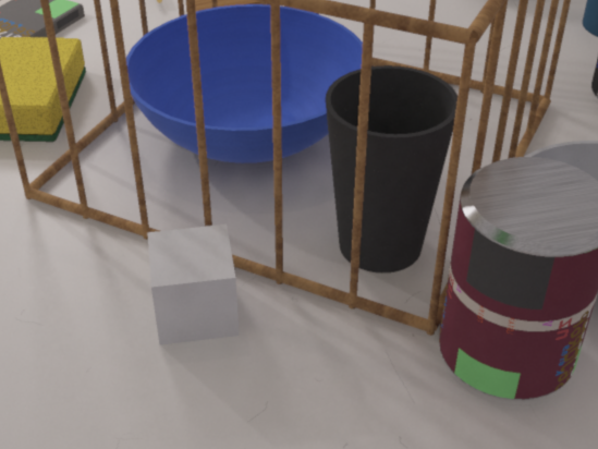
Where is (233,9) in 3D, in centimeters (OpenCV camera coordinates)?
(-5.1, -16.7, 70.7)

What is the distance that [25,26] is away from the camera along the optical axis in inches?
30.79

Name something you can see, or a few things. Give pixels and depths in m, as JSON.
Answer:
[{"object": "bowl", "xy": [242, 79], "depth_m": 0.714}, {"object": "cup", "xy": [389, 160], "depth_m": 0.495}, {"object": "can", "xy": [524, 275], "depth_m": 0.426}]

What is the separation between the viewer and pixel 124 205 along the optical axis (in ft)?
2.007

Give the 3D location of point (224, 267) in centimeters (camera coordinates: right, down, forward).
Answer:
(-4.1, 2.4, 49.7)

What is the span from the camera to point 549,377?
1.554 ft

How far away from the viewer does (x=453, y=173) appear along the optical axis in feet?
1.470

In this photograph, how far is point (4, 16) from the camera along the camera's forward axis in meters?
0.796

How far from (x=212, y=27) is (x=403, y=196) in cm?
26.8

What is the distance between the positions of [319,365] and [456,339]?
0.077m

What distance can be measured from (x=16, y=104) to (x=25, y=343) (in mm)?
212

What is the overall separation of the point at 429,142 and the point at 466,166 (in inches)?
6.35

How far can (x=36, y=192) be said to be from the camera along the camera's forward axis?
610 mm

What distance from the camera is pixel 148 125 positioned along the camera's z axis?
0.685 m

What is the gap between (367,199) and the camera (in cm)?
52.0
